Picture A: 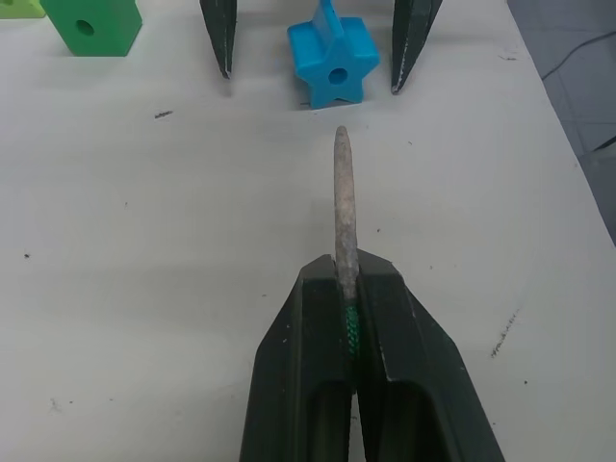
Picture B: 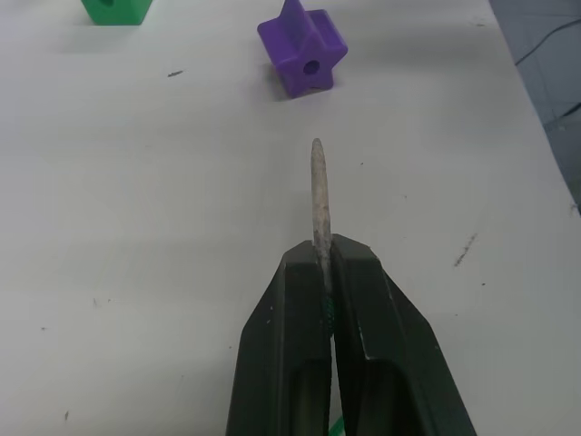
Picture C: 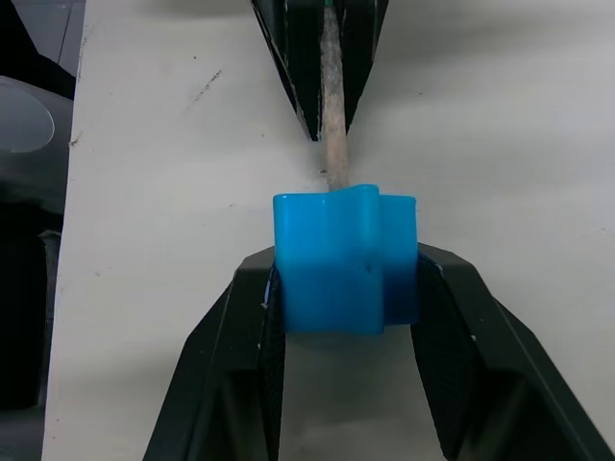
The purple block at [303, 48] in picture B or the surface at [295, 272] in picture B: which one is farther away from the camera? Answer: the purple block at [303, 48] in picture B
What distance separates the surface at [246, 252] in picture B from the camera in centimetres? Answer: approx. 12.4 cm
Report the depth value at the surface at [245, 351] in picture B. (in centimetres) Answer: approx. 6.4 cm
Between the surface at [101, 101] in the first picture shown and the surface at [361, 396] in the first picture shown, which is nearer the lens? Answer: the surface at [361, 396] in the first picture shown
